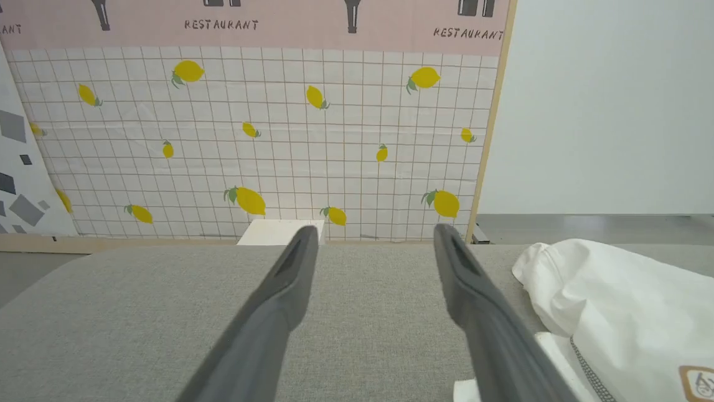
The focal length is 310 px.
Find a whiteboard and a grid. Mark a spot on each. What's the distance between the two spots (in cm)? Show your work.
Whiteboard: pixel (629, 129), depth ≈ 105.5 cm
Grid: pixel (308, 164), depth ≈ 87.6 cm
Gap across the image ≈ 111.5 cm
Depth gap = 105.5 - 87.6 = 17.9 cm
Total distance = √(gap across the image² + depth gap²) = √(111.5² + 17.9²) = 112.9 cm
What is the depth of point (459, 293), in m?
0.09
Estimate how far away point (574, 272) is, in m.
0.29
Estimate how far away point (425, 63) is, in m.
0.77
